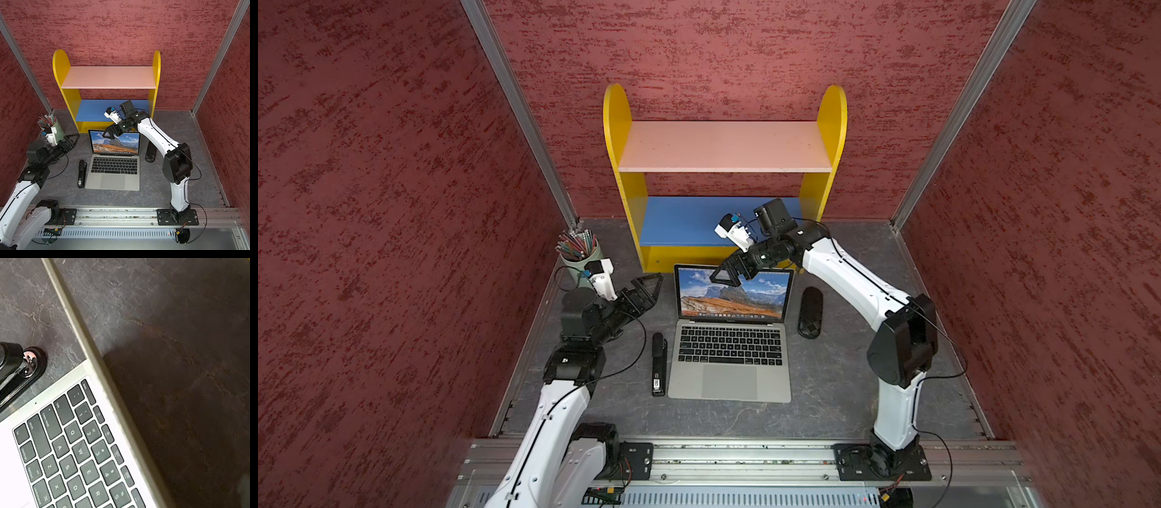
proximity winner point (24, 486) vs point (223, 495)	Point (223, 495)
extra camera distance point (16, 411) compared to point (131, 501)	5.1 cm
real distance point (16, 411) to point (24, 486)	7.4 cm
